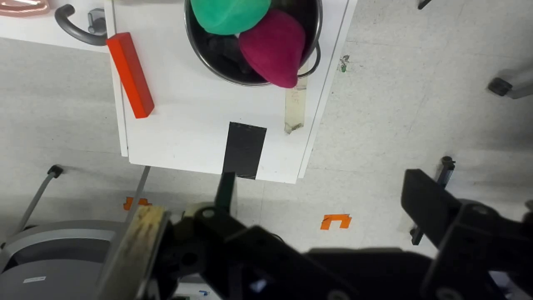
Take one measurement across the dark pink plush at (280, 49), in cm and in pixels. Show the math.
True size ≈ 5.7 cm
Endpoints: (255, 70), (304, 30)
Apparent size = √((304 - 255)² + (70 - 30)²) = 63 px
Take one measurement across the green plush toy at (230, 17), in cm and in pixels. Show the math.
True size ≈ 5.1 cm
Endpoints: (196, 17), (262, 17)
Apparent size = 262 - 196 = 66 px
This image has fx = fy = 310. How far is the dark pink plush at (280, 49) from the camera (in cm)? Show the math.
Depth = focal length × true size / apparent size = 310 × 5.7 / 63 = 28.0 cm
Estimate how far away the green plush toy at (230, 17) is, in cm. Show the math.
Depth = focal length × true size / apparent size = 310 × 5.1 / 66 = 24.0 cm
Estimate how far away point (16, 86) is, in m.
1.202
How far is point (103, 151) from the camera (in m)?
1.366
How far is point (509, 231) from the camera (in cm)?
11.1
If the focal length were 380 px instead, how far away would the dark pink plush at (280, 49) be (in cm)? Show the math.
Depth = focal length × true size / apparent size = 380 × 5.7 / 63 = 34.4 cm
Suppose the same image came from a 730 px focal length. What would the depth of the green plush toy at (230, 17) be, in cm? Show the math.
Depth = focal length × true size / apparent size = 730 × 5.1 / 66 = 56.4 cm
